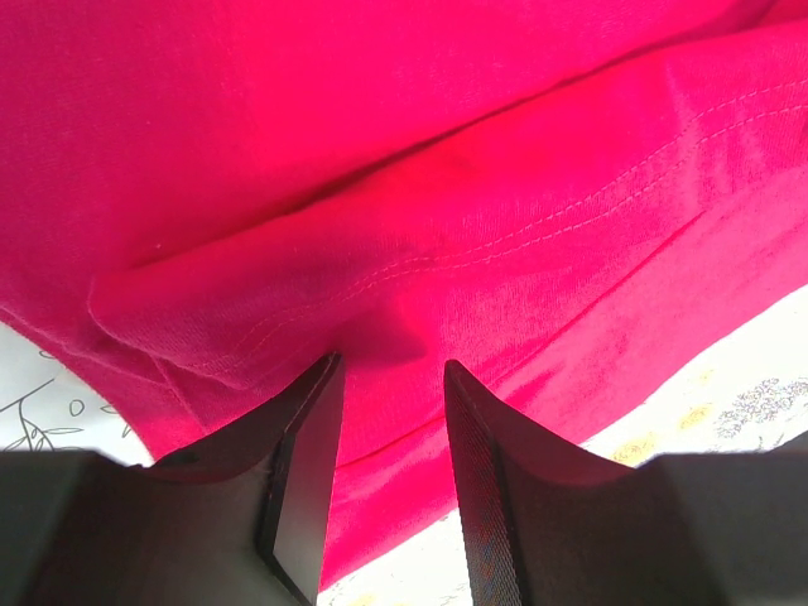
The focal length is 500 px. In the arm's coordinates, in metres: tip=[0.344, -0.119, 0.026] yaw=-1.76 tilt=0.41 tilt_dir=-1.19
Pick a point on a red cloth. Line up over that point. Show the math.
Red cloth: pixel (548, 195)
Spot straight below the gripper: (389, 367)
Error right in the picture ~ 0.028 m
Error up in the picture ~ 0.060 m
Picture right, in the arm's axes = (cos(yaw), sin(yaw)) = (cos(-1.76), sin(-1.76)) = (-0.188, -0.982)
Picture up, in the arm's axes = (-sin(yaw), cos(yaw)) = (0.982, -0.188)
Move = error right * picture right + error up * picture up = 0.028 * (-0.188, -0.982) + 0.060 * (0.982, -0.188) = (0.054, -0.039) m
New position = tip + move = (0.344, -0.119) + (0.054, -0.039) = (0.398, -0.158) m
Distance to move = sqrt(0.054**2 + (-0.039)**2) = 0.067 m
Lined up before moving (within 0.02 m)? 0.067 >= 0.02, so no
